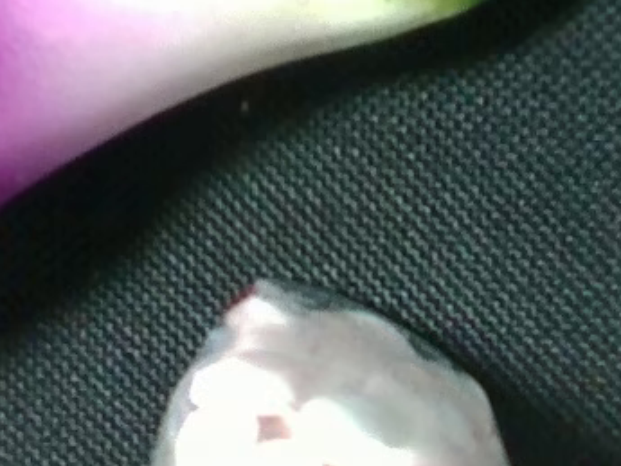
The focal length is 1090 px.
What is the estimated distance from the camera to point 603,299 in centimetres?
15.8

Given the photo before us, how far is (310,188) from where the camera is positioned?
15.7 centimetres

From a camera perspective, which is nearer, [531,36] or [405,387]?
[405,387]

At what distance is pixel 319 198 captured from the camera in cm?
15.7

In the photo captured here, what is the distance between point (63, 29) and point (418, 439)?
5.8 centimetres

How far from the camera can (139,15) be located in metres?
0.122

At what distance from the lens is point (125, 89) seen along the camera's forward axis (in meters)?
0.126

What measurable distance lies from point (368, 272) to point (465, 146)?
0.075ft

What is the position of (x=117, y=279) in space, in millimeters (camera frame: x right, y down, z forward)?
(-28, 7, 161)

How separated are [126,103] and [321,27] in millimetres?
24

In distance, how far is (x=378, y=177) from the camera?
0.157 m

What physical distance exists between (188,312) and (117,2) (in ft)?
0.180

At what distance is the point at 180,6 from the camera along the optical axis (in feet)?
0.404

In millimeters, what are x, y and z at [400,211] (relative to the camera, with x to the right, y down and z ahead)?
(13, -3, 157)

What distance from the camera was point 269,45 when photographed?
0.129 meters

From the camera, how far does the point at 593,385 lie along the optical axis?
0.524 ft

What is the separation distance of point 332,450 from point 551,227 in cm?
6.4

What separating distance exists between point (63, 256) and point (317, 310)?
0.136 feet

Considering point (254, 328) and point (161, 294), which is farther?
point (161, 294)

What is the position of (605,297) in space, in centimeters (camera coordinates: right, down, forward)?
(4.2, 0.9, 15.8)
